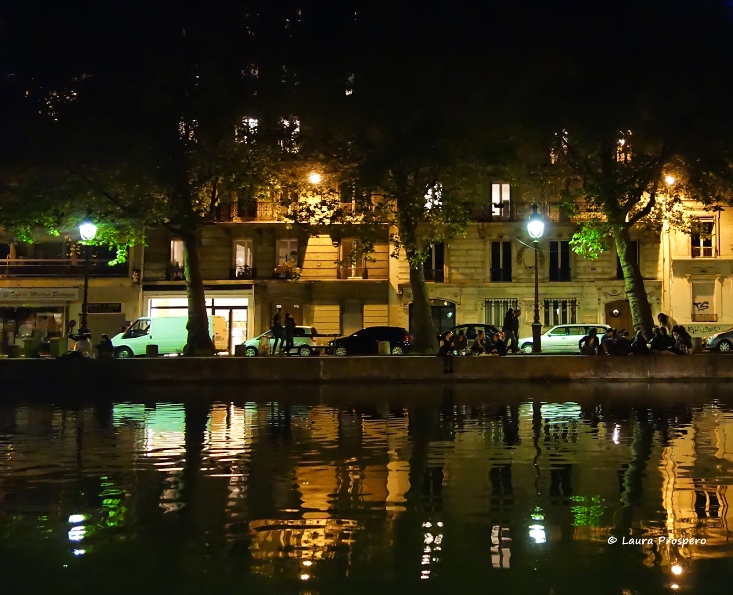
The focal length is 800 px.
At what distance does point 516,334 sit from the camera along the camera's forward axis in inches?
1079

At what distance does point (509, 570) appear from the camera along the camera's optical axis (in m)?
5.38

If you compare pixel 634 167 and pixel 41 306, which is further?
pixel 41 306

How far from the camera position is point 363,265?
147 ft

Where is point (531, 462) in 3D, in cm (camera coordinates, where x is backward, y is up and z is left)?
(-940, -193, -193)

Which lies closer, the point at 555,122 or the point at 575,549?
the point at 575,549

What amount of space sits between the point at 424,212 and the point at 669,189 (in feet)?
33.2

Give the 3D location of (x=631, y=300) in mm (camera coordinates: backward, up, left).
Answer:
(-28672, -90, -9481)

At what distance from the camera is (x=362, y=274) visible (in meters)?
44.4

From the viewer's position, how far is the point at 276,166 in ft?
94.5

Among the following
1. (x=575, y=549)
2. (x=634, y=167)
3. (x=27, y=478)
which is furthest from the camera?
(x=634, y=167)

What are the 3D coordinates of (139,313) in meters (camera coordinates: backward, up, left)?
(-44.44, -0.88, 12.56)

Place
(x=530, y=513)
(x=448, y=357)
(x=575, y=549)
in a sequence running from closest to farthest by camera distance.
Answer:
1. (x=575, y=549)
2. (x=530, y=513)
3. (x=448, y=357)

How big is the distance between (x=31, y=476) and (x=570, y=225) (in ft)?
129

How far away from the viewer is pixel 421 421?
44.2 ft

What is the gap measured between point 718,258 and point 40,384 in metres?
35.2

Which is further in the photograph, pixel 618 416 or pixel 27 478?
pixel 618 416

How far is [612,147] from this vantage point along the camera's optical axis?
97.2 feet

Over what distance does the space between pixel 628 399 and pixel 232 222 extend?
98.7ft

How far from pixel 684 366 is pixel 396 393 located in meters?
8.50

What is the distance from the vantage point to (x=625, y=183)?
27.4 meters

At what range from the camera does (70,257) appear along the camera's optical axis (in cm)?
4419

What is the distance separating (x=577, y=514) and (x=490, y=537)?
109 cm
